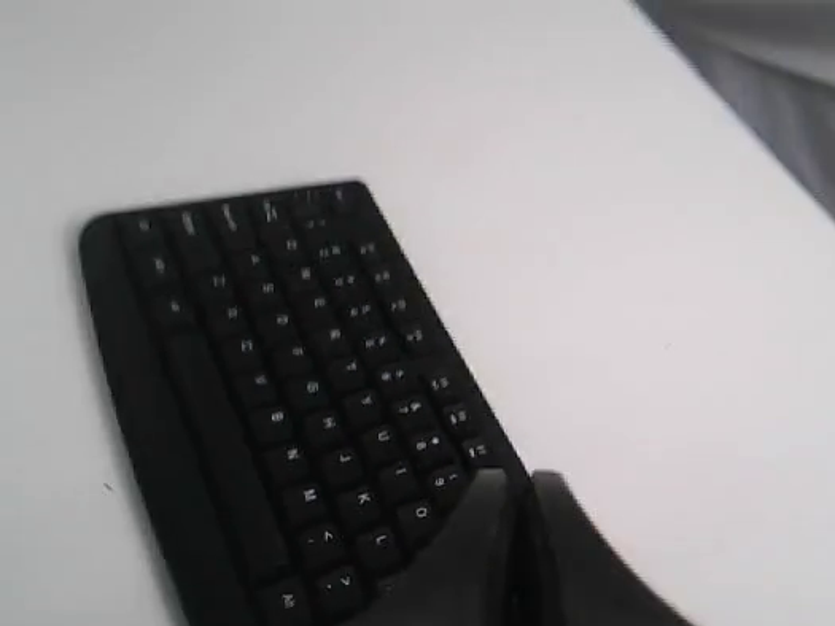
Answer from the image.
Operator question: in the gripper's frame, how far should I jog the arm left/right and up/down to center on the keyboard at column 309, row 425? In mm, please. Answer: The gripper should go 83 mm to the left and 71 mm down.
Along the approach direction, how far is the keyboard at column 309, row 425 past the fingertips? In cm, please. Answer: About 19.8 cm along the axis.
